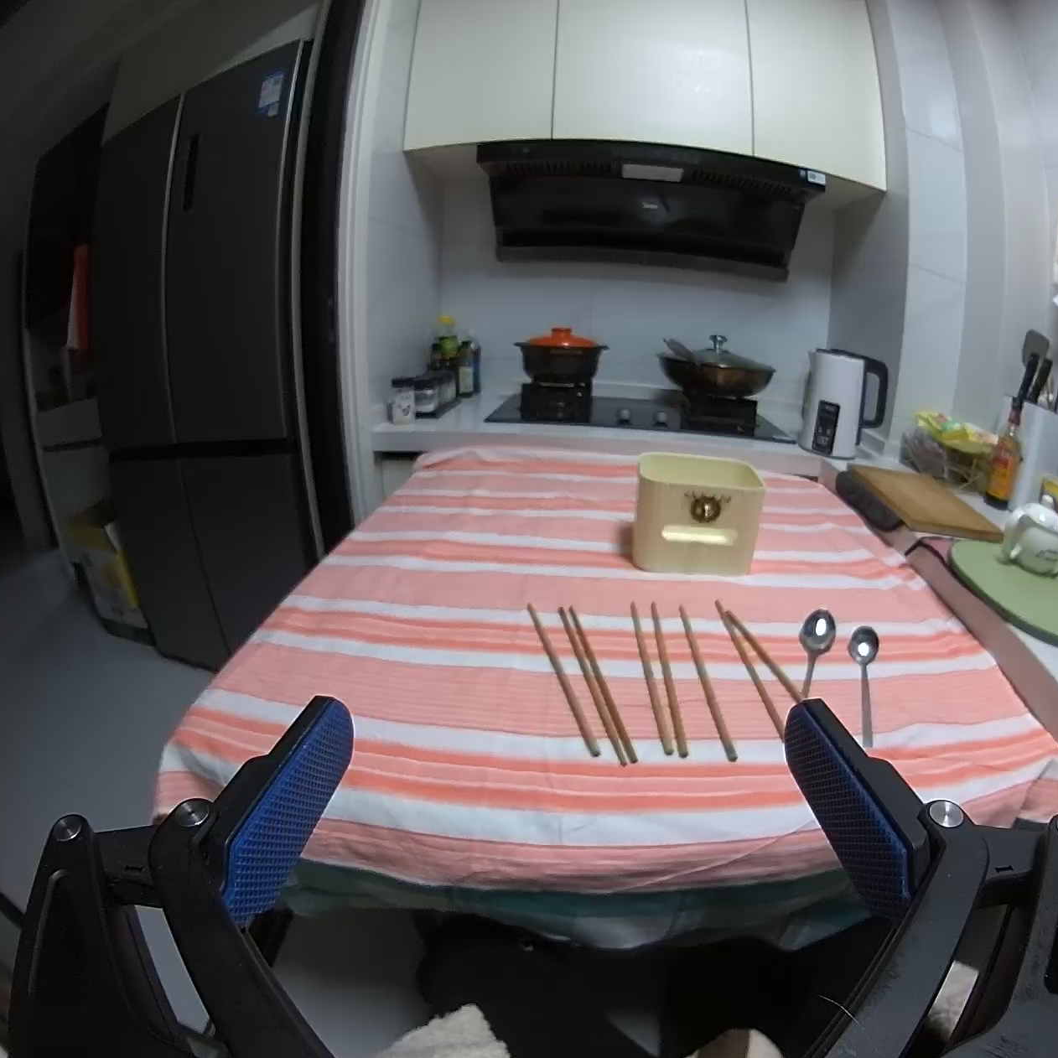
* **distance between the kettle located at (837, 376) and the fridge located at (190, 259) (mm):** 1579
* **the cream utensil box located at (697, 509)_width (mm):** 157
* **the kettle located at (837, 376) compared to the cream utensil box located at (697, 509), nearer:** cream utensil box
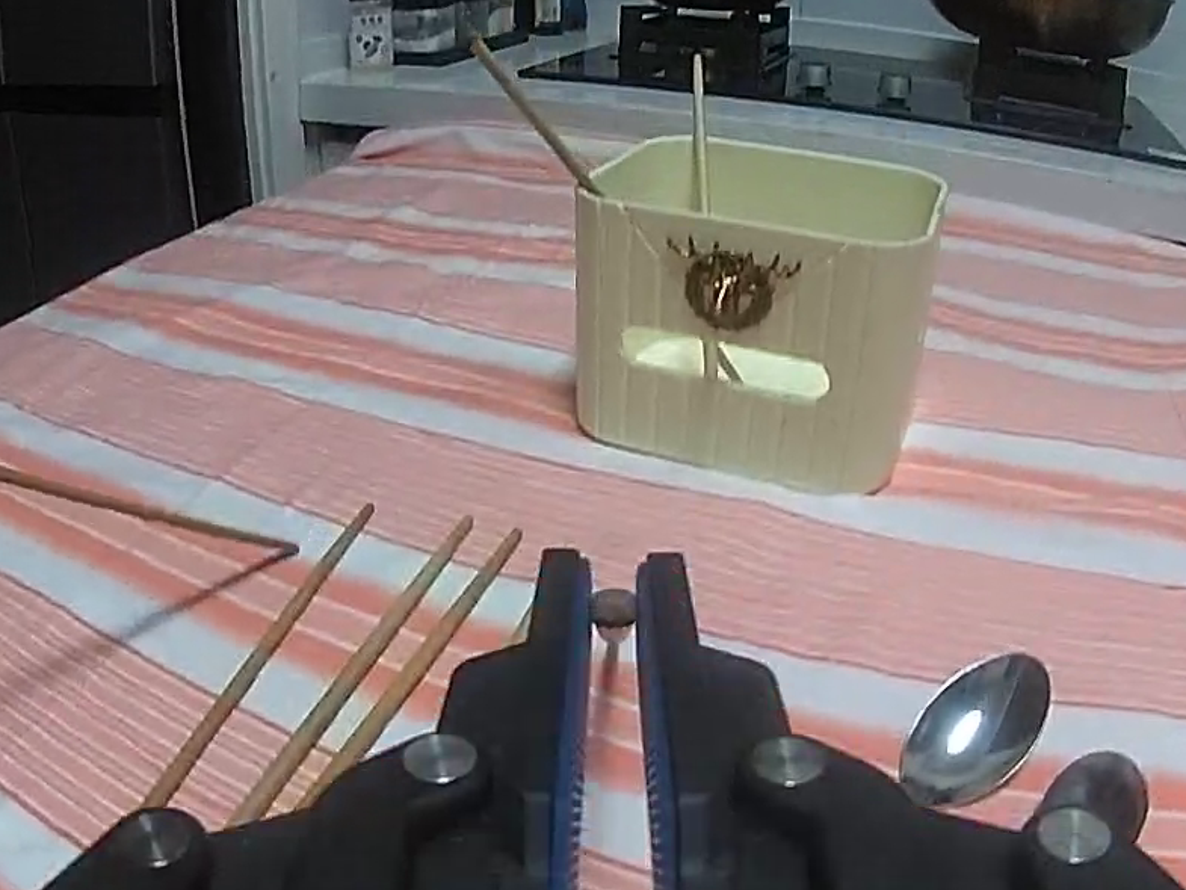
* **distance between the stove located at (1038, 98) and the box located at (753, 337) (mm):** 763
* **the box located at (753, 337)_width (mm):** 158
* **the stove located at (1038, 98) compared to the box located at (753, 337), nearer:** box
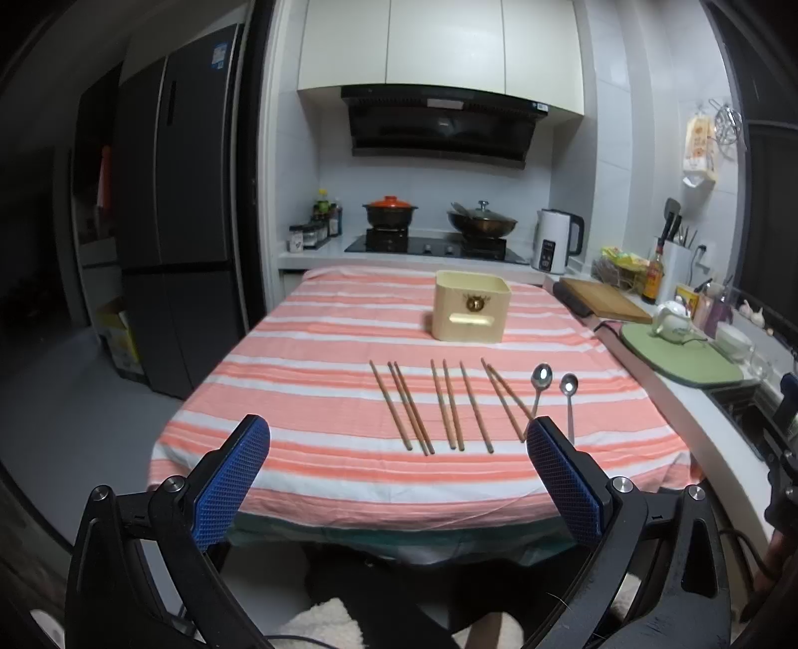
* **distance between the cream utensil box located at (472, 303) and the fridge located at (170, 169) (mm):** 1302
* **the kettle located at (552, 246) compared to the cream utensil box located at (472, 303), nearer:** cream utensil box
